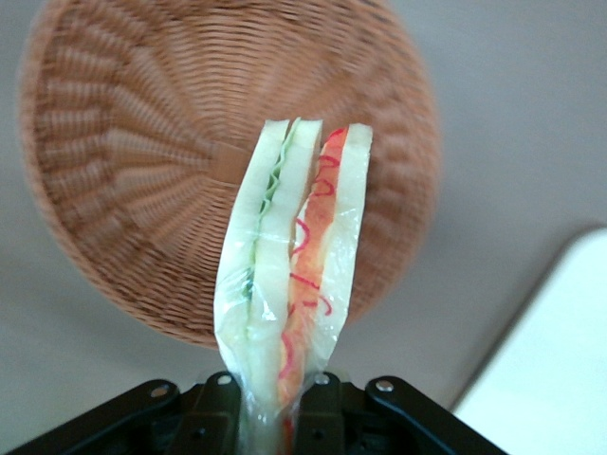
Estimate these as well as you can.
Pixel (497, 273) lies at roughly 0.31 m from the camera.
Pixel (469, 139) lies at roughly 0.28 m from the camera.
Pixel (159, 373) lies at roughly 0.39 m from the camera.
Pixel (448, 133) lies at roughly 0.28 m from the camera.
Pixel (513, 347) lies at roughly 0.33 m from the camera.
